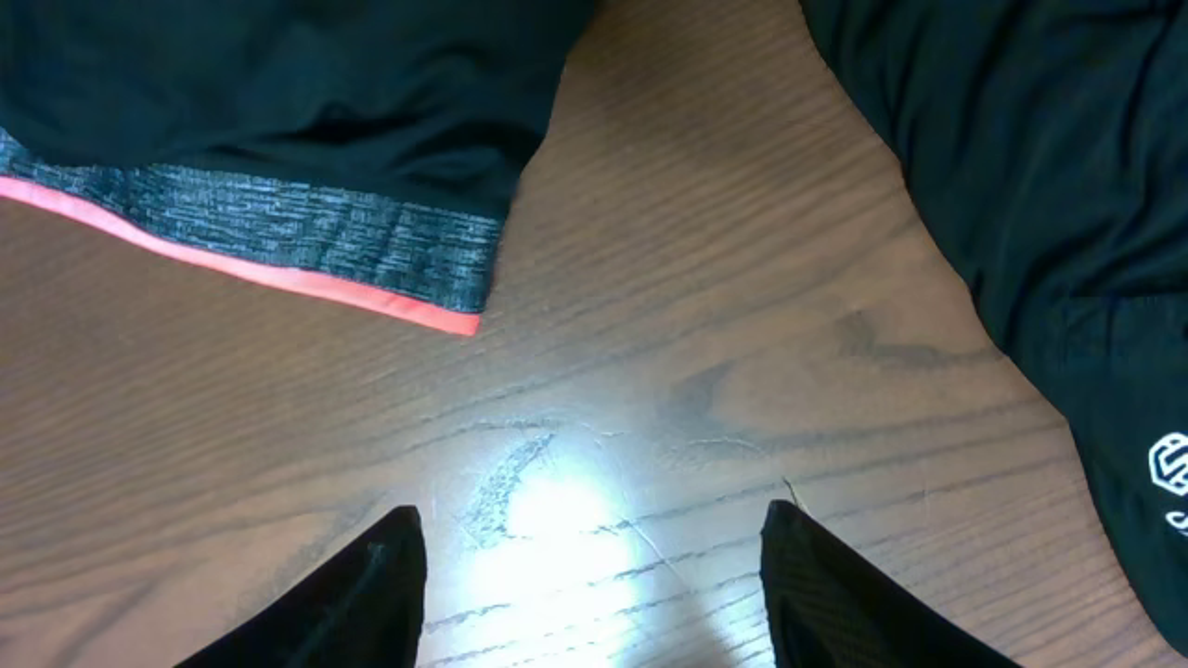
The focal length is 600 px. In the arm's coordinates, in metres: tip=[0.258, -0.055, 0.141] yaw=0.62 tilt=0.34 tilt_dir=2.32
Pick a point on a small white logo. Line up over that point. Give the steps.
Small white logo: at (1172, 462)
Where the gripper would land: (606, 382)
Gap right in the image: about 0.216 m
Gap up in the image: about -0.025 m
Image right, in the arm's axes = (cos(yaw), sin(yaw)) = (cos(0.62), sin(0.62)) = (0.814, 0.581)
Image up, in the arm's axes = (-sin(yaw), cos(yaw)) = (-0.581, 0.814)
Move = gap right * image right + gap up * image up = 0.216 * (0.814, 0.581) + (-0.025) * (-0.581, 0.814) = (0.190, 0.105) m
Target = tip + move = (0.258, -0.055) + (0.190, 0.105) = (0.448, 0.050) m
Distance to move = sqrt(0.190^2 + 0.105^2) = 0.217 m
Lined up to begin with (within 0.02 m)? 0.217 >= 0.02, so no
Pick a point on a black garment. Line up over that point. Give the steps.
Black garment: at (1040, 221)
Where the gripper would land: (606, 382)
Gap right in the image: about 0.161 m
Gap up in the image: about 0.066 m
Image right, in the arm's axes = (cos(yaw), sin(yaw)) = (cos(0.62), sin(0.62)) = (0.814, 0.581)
Image up, in the arm's axes = (-sin(yaw), cos(yaw)) = (-0.581, 0.814)
Move = gap right * image right + gap up * image up = 0.161 * (0.814, 0.581) + 0.066 * (-0.581, 0.814) = (0.093, 0.147) m
Target = tip + move = (0.258, -0.055) + (0.093, 0.147) = (0.351, 0.092) m
Distance to move = sqrt(0.093^2 + 0.147^2) = 0.174 m
Lined up to begin with (within 0.02 m)? 0.174 >= 0.02, so no
